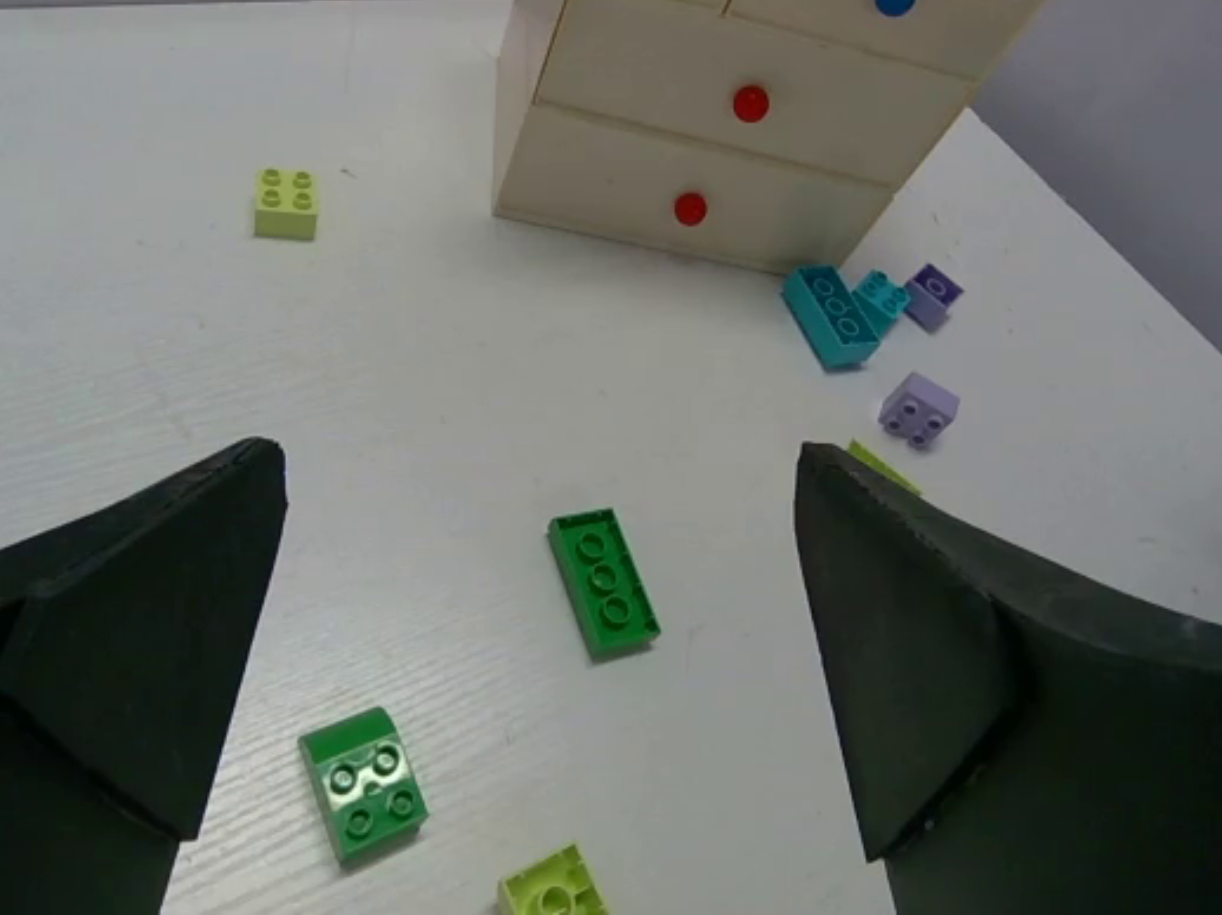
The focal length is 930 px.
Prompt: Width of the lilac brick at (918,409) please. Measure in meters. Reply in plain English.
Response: In reality, the lilac brick at (918,409) is 0.035 m wide.

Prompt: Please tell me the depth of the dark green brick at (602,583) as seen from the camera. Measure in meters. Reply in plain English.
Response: From the viewpoint of this photo, the dark green brick at (602,583) is 0.420 m away.

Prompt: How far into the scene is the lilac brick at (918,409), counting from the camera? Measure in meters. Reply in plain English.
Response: The lilac brick at (918,409) lies at roughly 0.527 m from the camera.

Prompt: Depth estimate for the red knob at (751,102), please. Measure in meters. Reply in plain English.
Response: Seen from the camera, the red knob at (751,102) lies at a depth of 0.493 m.

